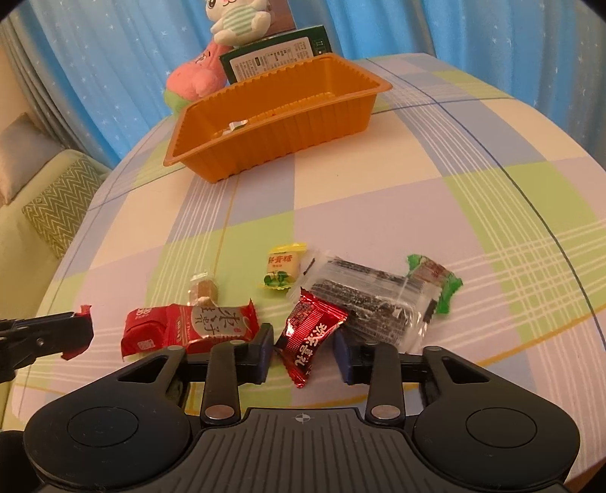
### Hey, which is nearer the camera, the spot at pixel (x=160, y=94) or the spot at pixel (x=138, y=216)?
The spot at pixel (x=138, y=216) is in front.

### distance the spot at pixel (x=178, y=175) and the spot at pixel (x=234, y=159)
Roughly 5.3 inches.

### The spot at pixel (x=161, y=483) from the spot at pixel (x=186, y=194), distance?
Roughly 14.0 inches.

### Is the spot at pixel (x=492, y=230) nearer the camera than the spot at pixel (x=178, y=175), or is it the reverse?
the spot at pixel (x=492, y=230)

